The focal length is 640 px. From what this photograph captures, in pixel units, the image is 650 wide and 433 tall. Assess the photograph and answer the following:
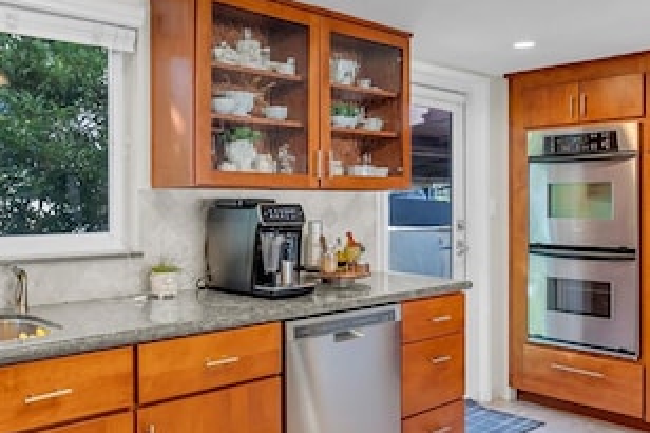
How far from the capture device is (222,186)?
8.36ft

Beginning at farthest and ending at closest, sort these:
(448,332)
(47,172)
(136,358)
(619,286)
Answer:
1. (619,286)
2. (448,332)
3. (47,172)
4. (136,358)

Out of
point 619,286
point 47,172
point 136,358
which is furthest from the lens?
point 619,286

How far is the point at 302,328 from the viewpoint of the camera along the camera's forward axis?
2.37m

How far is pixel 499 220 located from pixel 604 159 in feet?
2.61

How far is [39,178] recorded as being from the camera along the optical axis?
8.22ft

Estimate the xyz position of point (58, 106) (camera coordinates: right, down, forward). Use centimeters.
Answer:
(-107, -44, 256)

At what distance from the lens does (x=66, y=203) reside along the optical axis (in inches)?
101

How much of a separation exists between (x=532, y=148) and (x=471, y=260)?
829mm

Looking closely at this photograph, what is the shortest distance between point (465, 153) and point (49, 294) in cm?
281

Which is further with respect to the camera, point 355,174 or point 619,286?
point 619,286

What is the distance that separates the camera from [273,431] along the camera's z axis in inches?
90.7

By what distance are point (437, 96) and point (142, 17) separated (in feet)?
6.88

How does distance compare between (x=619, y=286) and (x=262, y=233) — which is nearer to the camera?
(x=262, y=233)

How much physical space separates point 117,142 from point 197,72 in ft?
1.64

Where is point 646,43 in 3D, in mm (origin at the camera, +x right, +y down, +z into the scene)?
(1718, -927, 3422)

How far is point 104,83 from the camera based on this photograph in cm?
267

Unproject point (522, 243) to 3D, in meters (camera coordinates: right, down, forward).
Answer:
(1.27, 0.17, 4.15)

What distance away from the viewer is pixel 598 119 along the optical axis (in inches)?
149

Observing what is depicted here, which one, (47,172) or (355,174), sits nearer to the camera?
(47,172)

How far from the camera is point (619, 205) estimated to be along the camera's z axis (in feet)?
12.1

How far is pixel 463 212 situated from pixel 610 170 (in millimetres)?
961

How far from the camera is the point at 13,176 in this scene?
2.45 meters
